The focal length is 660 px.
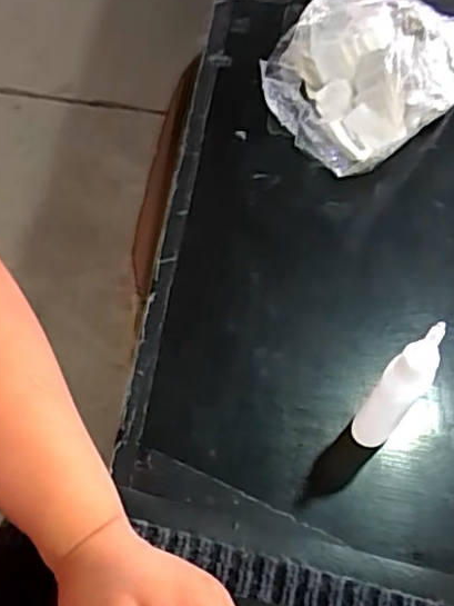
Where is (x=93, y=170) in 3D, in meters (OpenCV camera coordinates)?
(-0.344, -0.317, 1.760)

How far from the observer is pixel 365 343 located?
520 millimetres

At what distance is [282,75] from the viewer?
62.4 centimetres

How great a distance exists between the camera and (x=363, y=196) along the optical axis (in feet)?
2.010

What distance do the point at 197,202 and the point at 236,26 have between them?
0.713 ft

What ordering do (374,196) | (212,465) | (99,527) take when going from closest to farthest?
(99,527) → (212,465) → (374,196)

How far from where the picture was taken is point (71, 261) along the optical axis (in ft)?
5.423

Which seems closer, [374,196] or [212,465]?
[212,465]

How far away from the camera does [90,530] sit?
333mm

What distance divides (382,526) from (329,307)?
179mm

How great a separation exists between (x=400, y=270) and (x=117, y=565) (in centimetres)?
34.5

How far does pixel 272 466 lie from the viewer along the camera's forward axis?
0.453 m

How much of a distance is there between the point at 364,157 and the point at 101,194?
3.999 ft

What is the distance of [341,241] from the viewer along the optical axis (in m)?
0.580

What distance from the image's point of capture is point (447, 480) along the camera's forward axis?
45.9 cm

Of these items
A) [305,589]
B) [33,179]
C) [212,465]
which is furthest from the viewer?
[33,179]

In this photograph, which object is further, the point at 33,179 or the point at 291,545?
the point at 33,179

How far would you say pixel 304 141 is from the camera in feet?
1.973

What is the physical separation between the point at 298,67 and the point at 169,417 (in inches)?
13.71

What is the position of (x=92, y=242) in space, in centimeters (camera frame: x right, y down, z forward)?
(-33.5, -13.5, 167.2)

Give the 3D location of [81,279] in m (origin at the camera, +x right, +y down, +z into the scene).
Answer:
(-0.351, -0.047, 1.606)

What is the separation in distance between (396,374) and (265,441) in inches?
4.00

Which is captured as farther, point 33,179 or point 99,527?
point 33,179
